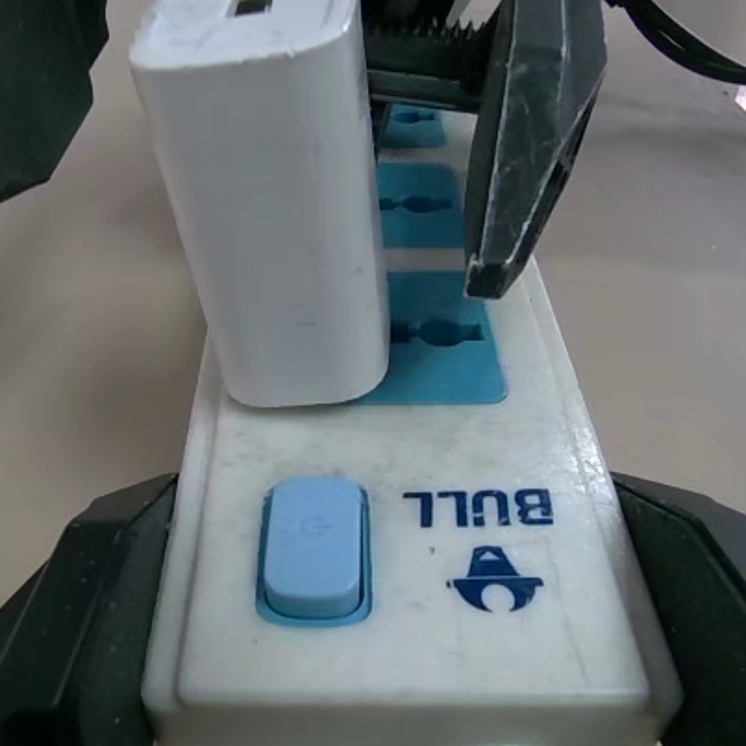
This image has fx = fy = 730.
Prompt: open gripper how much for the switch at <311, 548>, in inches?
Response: ~0.5 in

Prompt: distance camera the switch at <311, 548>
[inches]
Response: ~3.4 in

